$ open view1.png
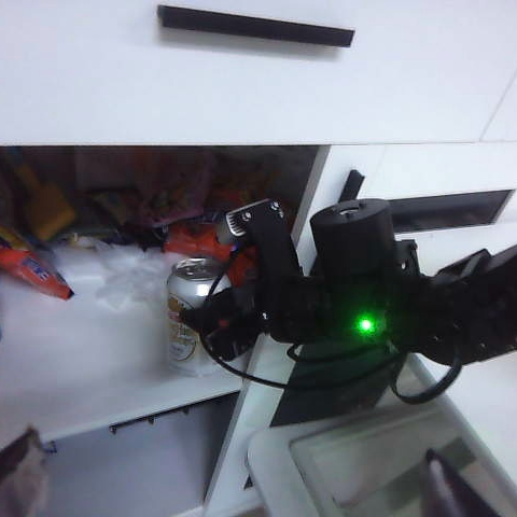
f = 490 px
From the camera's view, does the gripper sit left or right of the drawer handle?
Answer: right
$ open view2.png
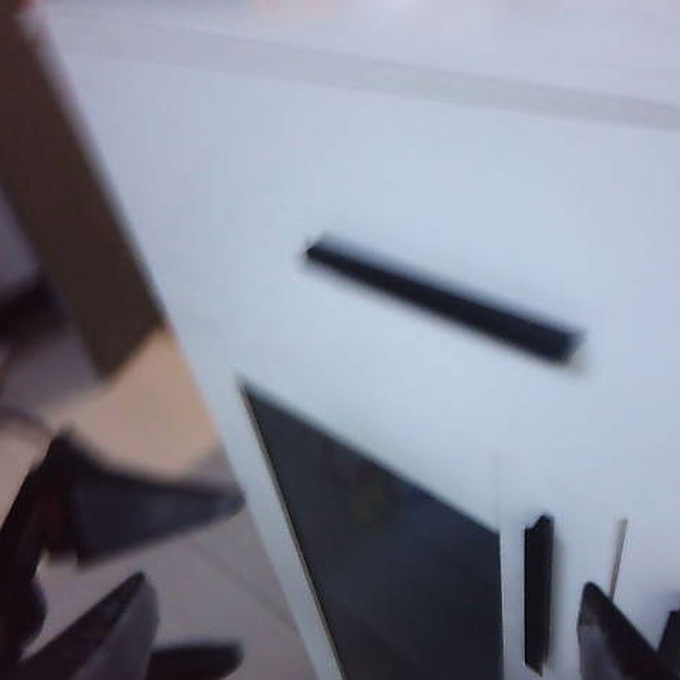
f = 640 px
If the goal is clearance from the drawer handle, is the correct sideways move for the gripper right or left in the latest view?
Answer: left
